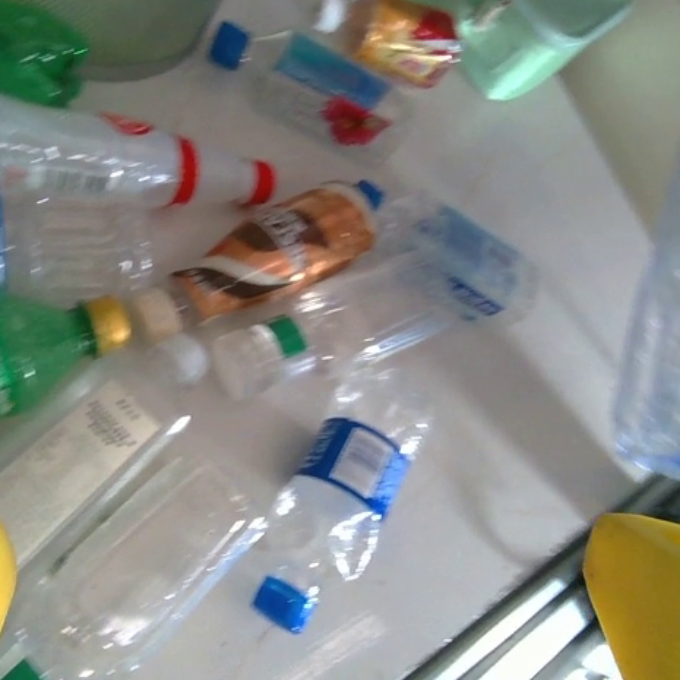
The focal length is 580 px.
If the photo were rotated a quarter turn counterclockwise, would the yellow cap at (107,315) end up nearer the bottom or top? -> bottom
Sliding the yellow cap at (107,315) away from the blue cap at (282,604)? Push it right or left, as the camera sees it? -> left
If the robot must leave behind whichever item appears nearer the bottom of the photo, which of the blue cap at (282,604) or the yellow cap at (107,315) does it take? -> the yellow cap
